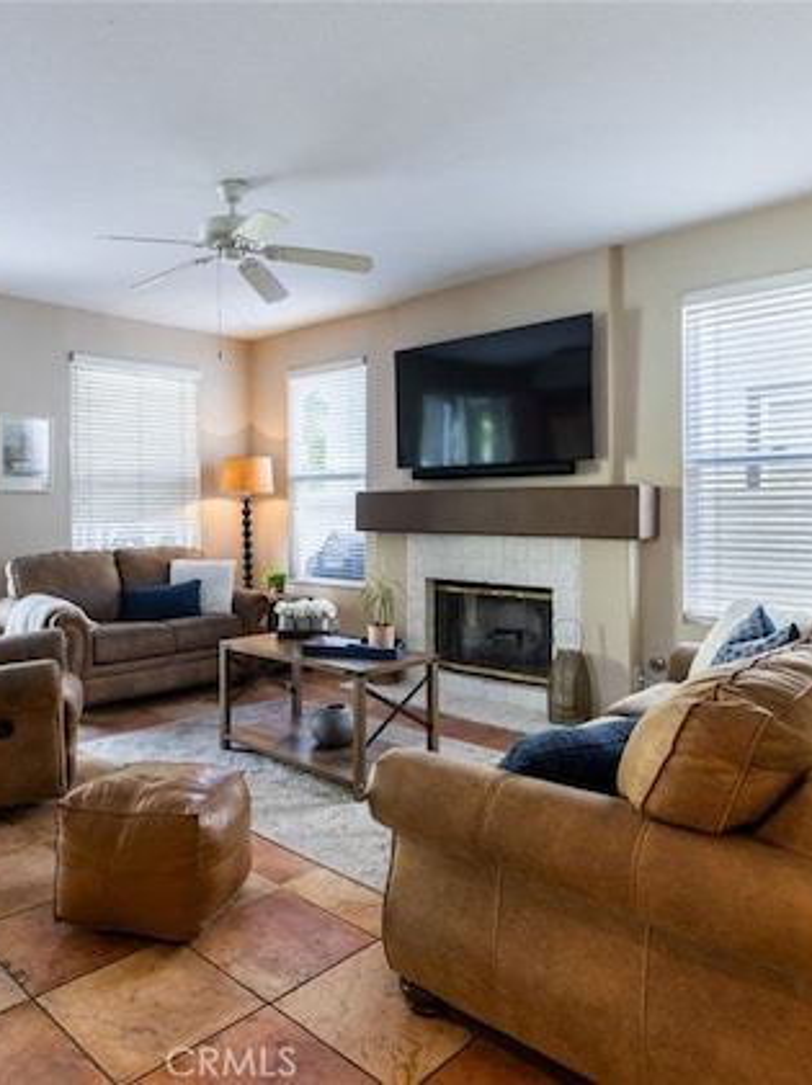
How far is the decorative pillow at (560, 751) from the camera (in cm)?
170.9
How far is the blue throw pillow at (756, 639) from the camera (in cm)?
276.6
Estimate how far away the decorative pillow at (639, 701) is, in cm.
288.3
